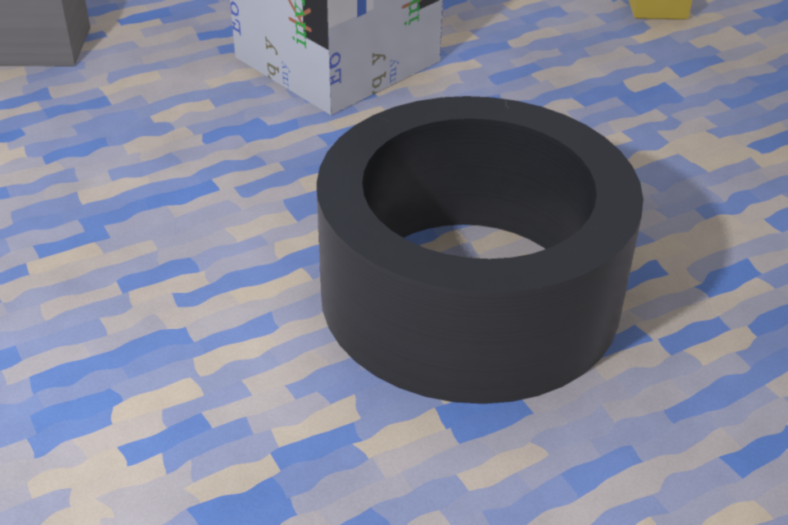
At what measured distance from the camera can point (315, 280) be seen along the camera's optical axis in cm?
38.4

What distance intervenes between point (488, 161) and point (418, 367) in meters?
0.09

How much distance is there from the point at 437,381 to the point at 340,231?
2.21 inches

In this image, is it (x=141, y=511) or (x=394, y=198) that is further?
(x=394, y=198)

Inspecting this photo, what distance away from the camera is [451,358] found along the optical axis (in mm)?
328

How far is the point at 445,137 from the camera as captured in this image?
0.38 metres

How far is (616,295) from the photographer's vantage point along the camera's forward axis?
0.34 metres

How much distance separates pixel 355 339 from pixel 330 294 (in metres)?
0.02

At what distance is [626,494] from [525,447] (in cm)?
3.3

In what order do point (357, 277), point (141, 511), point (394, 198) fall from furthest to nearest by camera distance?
1. point (394, 198)
2. point (357, 277)
3. point (141, 511)

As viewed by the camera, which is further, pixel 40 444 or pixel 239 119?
pixel 239 119

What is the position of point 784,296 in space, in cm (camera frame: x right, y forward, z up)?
(13.8, 38.1, -1.2)

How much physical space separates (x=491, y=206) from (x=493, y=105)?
0.04 metres

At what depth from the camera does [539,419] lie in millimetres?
336

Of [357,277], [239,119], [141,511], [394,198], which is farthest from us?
[239,119]

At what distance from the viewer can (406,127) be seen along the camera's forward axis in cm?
37.3

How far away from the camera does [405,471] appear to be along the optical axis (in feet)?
1.05

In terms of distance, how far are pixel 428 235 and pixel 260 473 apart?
12.4 centimetres

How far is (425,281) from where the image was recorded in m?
0.31

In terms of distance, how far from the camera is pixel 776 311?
0.38 meters

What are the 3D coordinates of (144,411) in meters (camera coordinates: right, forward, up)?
(-0.078, 0.336, -0.047)

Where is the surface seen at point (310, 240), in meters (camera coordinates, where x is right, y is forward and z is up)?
(-0.031, 0.400, 0.008)
